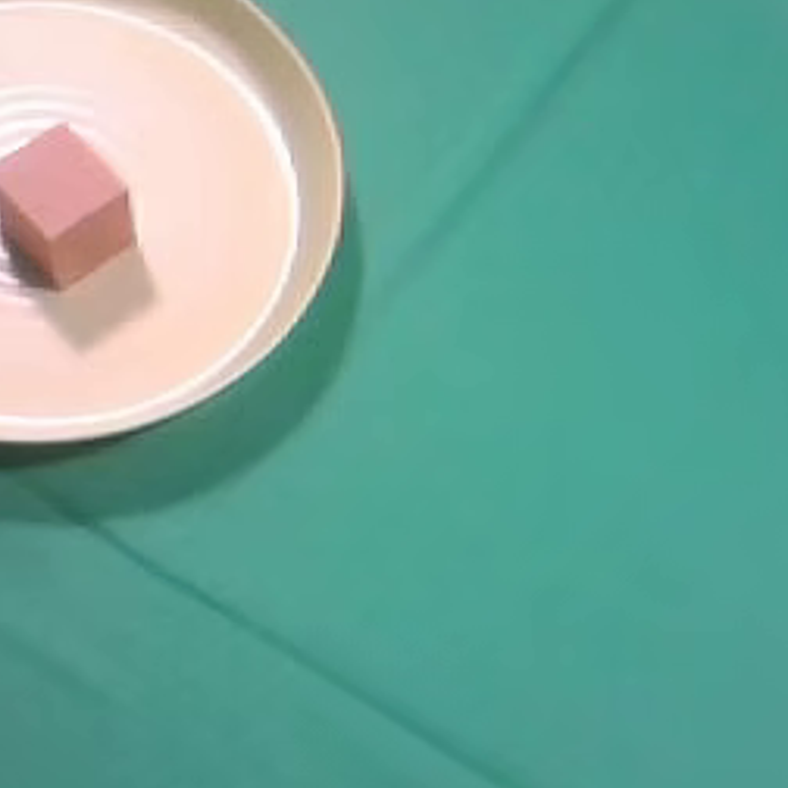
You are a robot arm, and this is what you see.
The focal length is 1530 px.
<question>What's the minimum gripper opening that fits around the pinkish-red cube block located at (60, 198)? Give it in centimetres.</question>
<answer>4 cm.</answer>
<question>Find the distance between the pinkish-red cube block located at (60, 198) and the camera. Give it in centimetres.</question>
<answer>46 cm.</answer>
